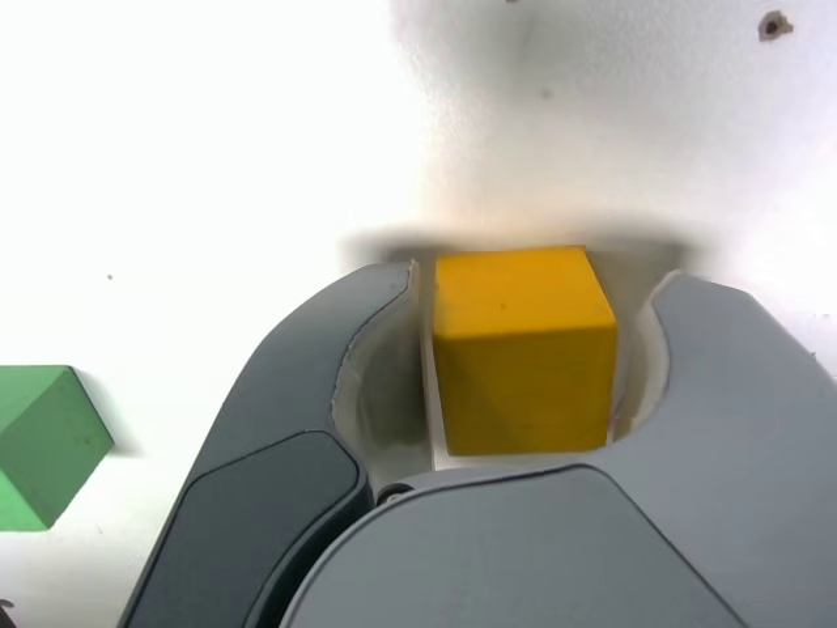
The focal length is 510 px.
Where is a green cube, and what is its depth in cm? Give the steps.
Location: (54, 432)
Opposite edges: (56, 366), (56, 520)
Size in pixels = 520 − 366 = 154 px
Physical size ≈ 5.2 cm
Distance = focal length × physical size / size in pixels = 510 × 5.2 / 154 = 17.2 cm
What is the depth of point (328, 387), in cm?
8.3
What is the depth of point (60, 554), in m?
0.251
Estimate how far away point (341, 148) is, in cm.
13.1
